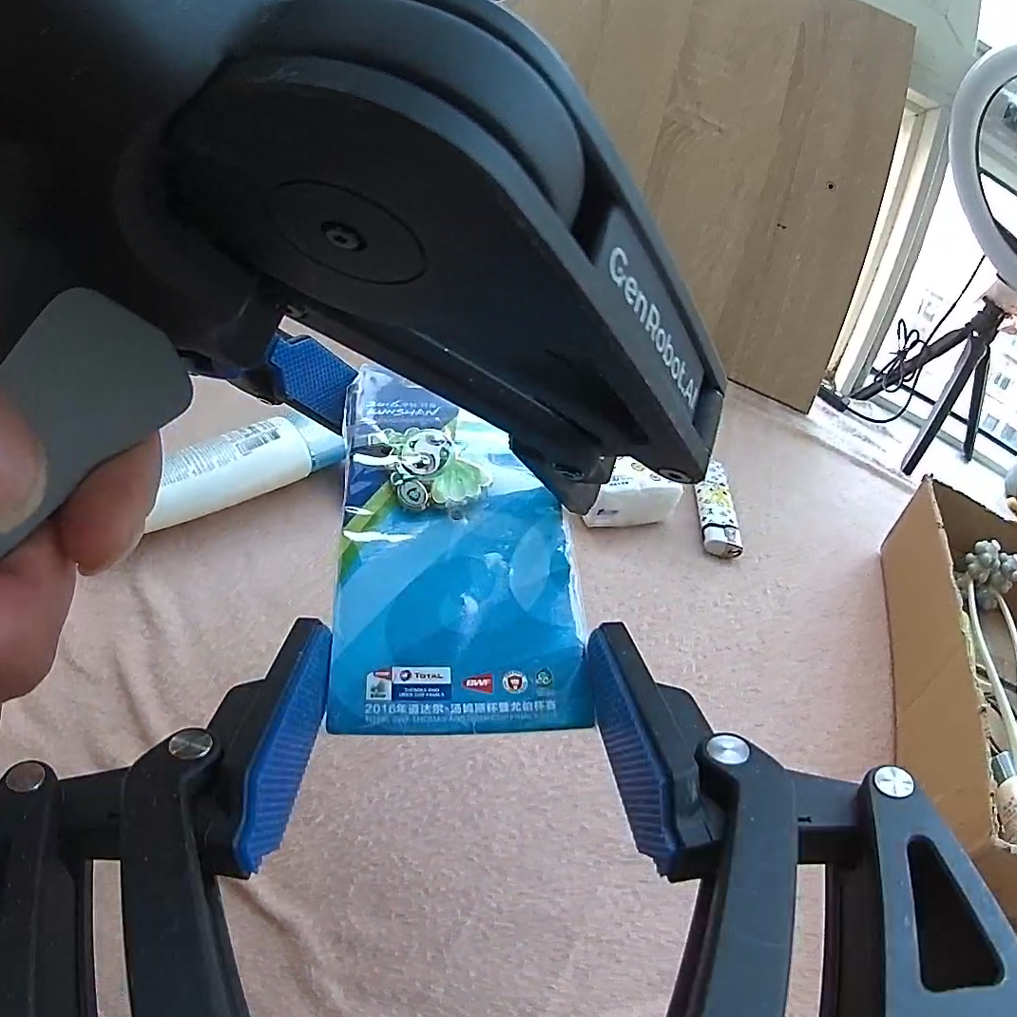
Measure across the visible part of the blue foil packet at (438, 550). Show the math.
Real size ≈ 5.4 cm
Edge pixels: (339, 549), (572, 553)
Apparent size = √((572 − 339)² + (553 − 549)²) = 233 px
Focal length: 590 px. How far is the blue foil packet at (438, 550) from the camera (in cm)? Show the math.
Depth = focal length × real size / apparent size = 590 × 5.4 / 233 = 13.7 cm
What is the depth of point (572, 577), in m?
0.131
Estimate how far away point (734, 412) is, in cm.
44.0
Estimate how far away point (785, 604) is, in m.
0.274
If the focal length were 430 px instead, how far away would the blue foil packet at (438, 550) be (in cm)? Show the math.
Depth = focal length × real size / apparent size = 430 × 5.4 / 233 = 10.0 cm
